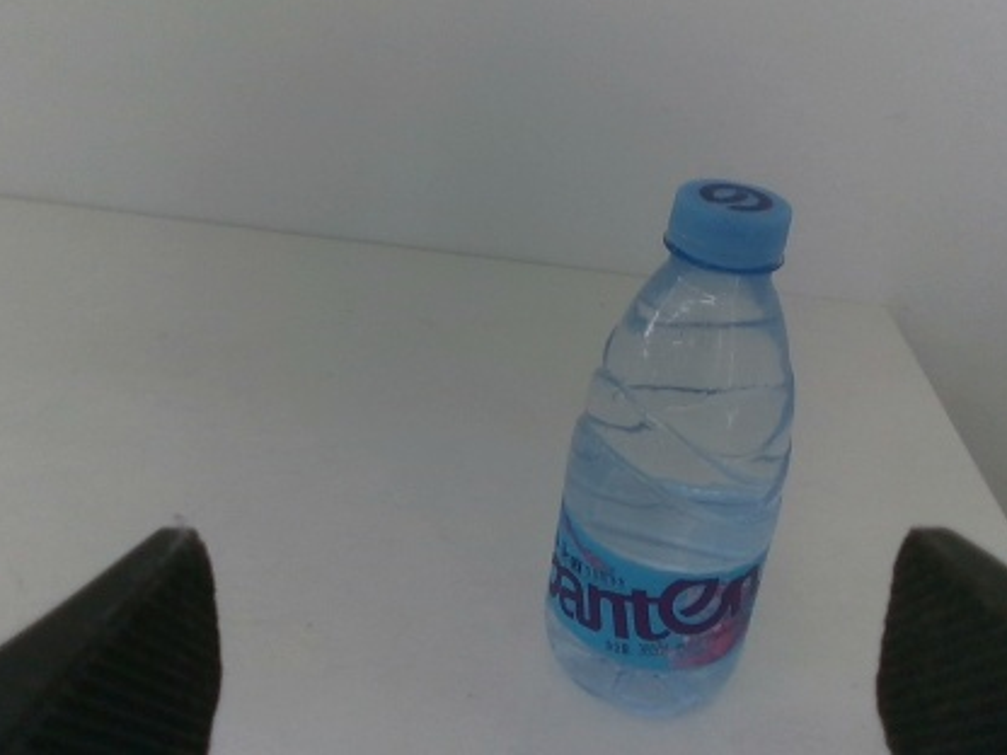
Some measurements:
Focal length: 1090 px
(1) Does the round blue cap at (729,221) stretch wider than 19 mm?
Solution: Yes
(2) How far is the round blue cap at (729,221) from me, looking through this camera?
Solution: 0.281 m
